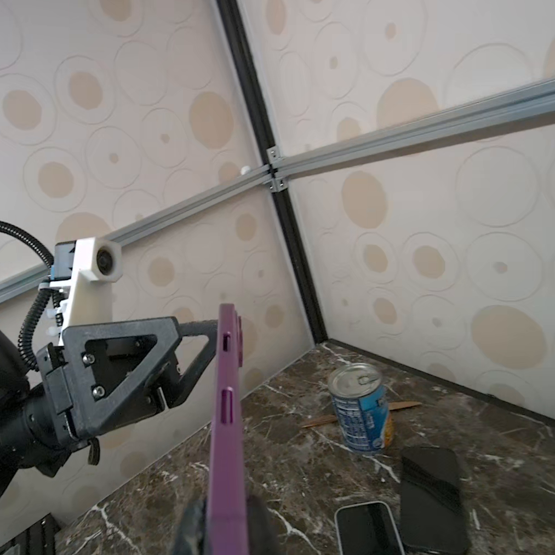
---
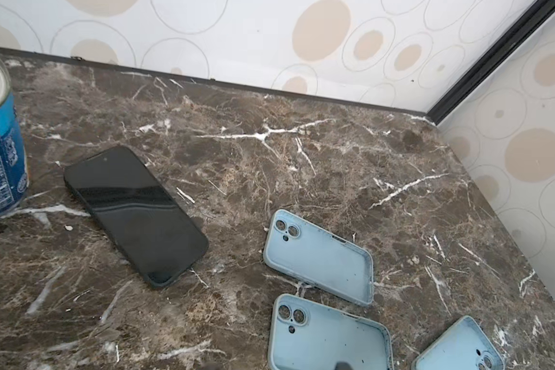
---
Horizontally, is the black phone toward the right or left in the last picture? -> left
